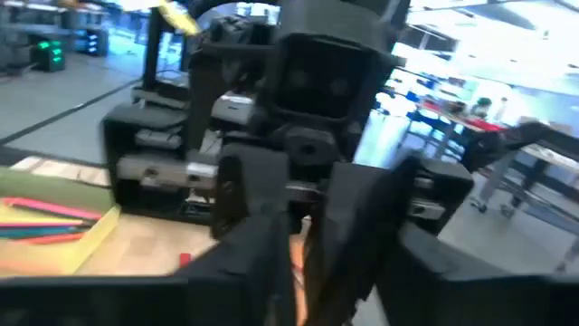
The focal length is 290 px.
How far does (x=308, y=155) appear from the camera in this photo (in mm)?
155

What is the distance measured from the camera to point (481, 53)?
4.494 m

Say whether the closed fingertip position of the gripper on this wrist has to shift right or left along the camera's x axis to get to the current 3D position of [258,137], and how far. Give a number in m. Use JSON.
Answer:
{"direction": "left", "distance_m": 0.028}

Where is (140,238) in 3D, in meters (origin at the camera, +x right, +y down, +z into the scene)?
(-0.311, 0.149, 0.598)

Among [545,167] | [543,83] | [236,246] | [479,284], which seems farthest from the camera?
[543,83]

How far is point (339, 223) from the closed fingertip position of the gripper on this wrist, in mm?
15

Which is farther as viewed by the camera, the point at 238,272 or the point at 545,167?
the point at 545,167

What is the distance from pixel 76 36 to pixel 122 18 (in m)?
0.802

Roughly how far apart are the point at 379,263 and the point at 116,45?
250.04 inches

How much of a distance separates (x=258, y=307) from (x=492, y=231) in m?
4.021

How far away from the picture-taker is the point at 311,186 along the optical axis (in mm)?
153

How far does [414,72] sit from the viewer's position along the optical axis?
492.5cm

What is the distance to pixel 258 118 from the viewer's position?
0.158m

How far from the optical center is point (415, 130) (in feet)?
15.273

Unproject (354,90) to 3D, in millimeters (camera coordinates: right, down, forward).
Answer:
(31, -38, 147)

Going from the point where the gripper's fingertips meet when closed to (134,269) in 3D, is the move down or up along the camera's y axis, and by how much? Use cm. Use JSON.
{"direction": "down", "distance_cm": 16.8}

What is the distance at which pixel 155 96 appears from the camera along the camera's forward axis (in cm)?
105.6

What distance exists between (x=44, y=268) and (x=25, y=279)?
57.5 cm

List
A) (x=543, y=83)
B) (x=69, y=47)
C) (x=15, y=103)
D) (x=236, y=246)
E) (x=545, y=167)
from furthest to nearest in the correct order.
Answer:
1. (x=69, y=47)
2. (x=543, y=83)
3. (x=545, y=167)
4. (x=15, y=103)
5. (x=236, y=246)

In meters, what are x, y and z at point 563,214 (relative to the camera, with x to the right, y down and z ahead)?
(3.279, 0.584, 3.501)

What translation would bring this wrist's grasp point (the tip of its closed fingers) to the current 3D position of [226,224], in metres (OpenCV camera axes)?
(-0.041, 0.009, 0.030)

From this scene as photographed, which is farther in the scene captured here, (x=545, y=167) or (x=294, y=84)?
(x=545, y=167)

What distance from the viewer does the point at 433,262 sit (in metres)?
0.064

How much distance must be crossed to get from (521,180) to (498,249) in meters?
1.337

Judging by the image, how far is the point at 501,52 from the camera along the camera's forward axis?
14.365ft

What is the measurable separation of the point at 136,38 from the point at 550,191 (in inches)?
266.58

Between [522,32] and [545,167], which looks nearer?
[545,167]
